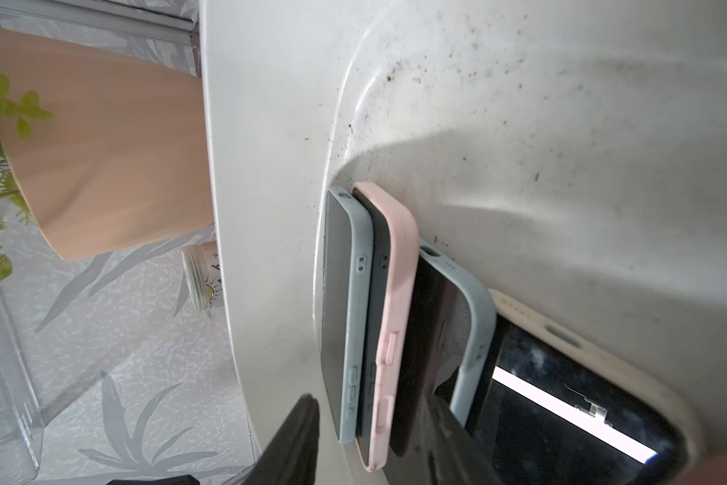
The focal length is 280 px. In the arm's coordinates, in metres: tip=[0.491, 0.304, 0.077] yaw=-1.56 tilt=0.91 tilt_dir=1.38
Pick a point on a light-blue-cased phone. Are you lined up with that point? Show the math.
Light-blue-cased phone: at (349, 223)
Going straight down, the gripper lands at: (435, 362)
Offset right in the picture ≈ -0.046 m
Offset up in the picture ≈ 0.048 m
Picture right, in the arm's axes = (cos(yaw), sin(yaw)) = (cos(-1.56), sin(-1.56)) = (0.011, -1.000)
Picture up, in the arm's axes = (-sin(yaw), cos(yaw)) = (1.000, 0.011)
Move = offset right × picture right + offset up × picture up = -0.046 × (0.011, -1.000) + 0.048 × (1.000, 0.011) = (0.047, 0.047) m
Target = tip + move = (0.491, 0.304) + (0.047, 0.047) = (0.538, 0.351) m
Distance to move = √(0.047² + 0.047²) = 0.066 m
Lined up (within 0.02 m)? 0.066 ≥ 0.02, so no
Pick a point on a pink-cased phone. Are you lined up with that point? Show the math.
Pink-cased phone: at (403, 229)
Going straight down, the gripper lands at: (435, 362)
Offset right in the picture ≈ -0.016 m
Offset up in the picture ≈ 0.050 m
Picture right, in the arm's axes = (cos(yaw), sin(yaw)) = (cos(-1.56), sin(-1.56)) = (0.011, -1.000)
Picture up, in the arm's axes = (-sin(yaw), cos(yaw)) = (1.000, 0.011)
Move = offset right × picture right + offset up × picture up = -0.016 × (0.011, -1.000) + 0.050 × (1.000, 0.011) = (0.050, 0.017) m
Target = tip + move = (0.491, 0.304) + (0.050, 0.017) = (0.541, 0.321) m
Distance to move = √(0.050² + 0.017²) = 0.053 m
Lined up (within 0.02 m)? 0.053 ≥ 0.02, so no
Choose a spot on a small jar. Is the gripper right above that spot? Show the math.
Small jar: at (201, 257)
Going straight down, the gripper lands at: (435, 362)
Offset right in the picture ≈ -0.326 m
Offset up in the picture ≈ -0.038 m (measured parallel to the ground, though from here the point appears above the landing spot)
Picture right, in the arm's axes = (cos(yaw), sin(yaw)) = (cos(-1.56), sin(-1.56)) = (0.011, -1.000)
Picture up, in the arm's axes = (-sin(yaw), cos(yaw)) = (1.000, 0.011)
Move = offset right × picture right + offset up × picture up = -0.326 × (0.011, -1.000) + (-0.038) × (1.000, 0.011) = (-0.042, 0.326) m
Target = tip + move = (0.491, 0.304) + (-0.042, 0.326) = (0.449, 0.630) m
Distance to move = √((-0.042)² + 0.326²) = 0.329 m
Lined up (within 0.02 m)? 0.329 ≥ 0.02, so no
